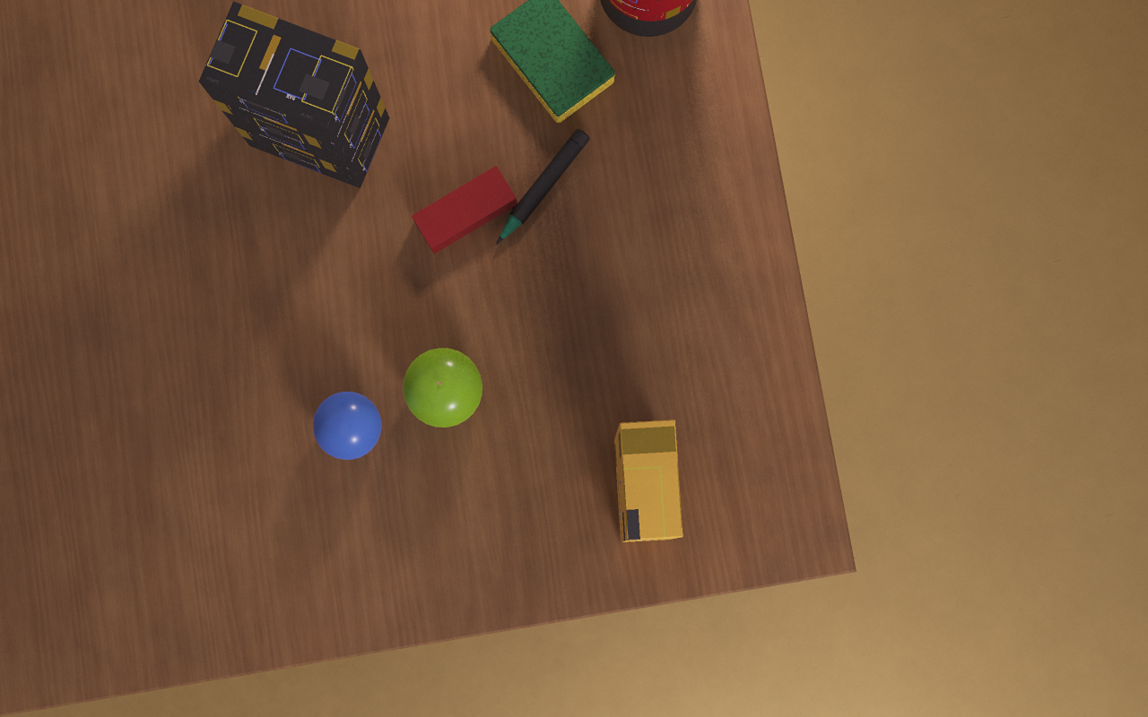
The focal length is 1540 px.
The spot at [474, 133] sits 4.4 feet from the camera.
In camera coordinates, the spot at [533, 703] has a depth of 6.6 feet.
The block at [465, 210] sits 4.3 feet from the camera.
